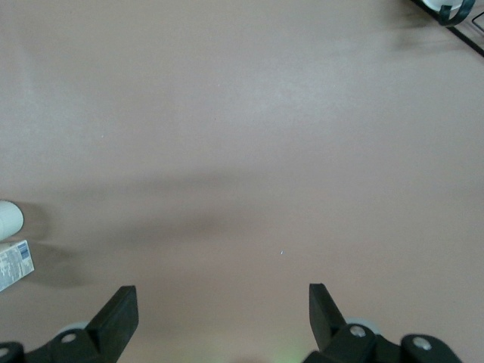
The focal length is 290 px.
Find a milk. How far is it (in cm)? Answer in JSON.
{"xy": [15, 264], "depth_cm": 59.2}
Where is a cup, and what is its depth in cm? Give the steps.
Location: (8, 218)
Endpoints: (12, 202), (12, 236)
Size in pixels = 236 - 202 = 34 px
Real size ≈ 7.0 cm
Depth = focal length · real size / size in pixels = 290 · 7.0 / 34 = 59.7 cm
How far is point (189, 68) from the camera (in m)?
0.559
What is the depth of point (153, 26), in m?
0.546
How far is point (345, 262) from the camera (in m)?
0.625
